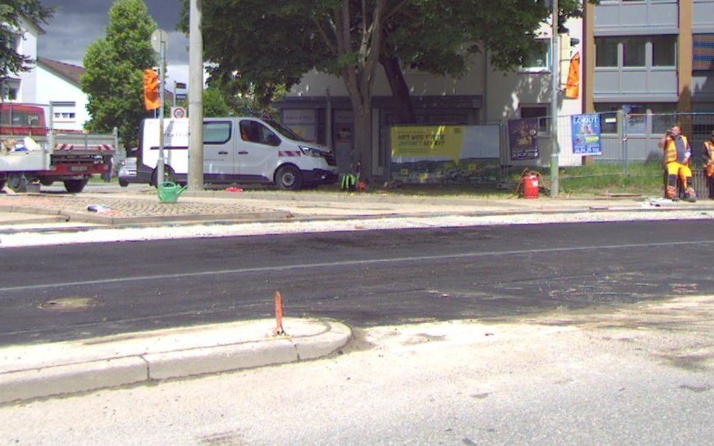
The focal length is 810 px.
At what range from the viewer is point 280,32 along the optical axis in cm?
1982

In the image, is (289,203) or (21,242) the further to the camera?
(289,203)

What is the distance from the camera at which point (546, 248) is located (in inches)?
405

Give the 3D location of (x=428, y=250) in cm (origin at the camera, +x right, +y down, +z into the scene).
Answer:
(82, 29, 976)

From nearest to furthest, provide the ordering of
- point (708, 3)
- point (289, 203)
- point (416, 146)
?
point (289, 203) → point (416, 146) → point (708, 3)

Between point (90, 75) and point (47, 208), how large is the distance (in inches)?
1582

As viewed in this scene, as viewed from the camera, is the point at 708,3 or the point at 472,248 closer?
the point at 472,248

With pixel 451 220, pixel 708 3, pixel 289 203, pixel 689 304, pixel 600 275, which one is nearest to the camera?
pixel 689 304

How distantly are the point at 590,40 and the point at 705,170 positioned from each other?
54.7 ft

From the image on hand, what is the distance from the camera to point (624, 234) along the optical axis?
38.4ft

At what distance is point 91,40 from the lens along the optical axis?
48.5 metres

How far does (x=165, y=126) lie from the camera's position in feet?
69.9

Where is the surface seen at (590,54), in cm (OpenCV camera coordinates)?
(946, -668, 3418)

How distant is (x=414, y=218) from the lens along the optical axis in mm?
13070

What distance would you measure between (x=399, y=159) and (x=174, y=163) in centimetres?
809

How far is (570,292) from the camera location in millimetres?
7710

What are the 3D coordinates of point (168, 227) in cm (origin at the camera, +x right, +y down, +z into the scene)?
(-269, 6, 1146)

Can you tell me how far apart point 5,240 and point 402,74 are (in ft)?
90.3

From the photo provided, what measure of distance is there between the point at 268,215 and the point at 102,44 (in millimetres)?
40414

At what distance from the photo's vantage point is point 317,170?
20.7m

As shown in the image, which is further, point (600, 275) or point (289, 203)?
point (289, 203)

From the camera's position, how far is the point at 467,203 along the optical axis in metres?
15.5

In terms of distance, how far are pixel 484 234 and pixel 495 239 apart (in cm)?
52
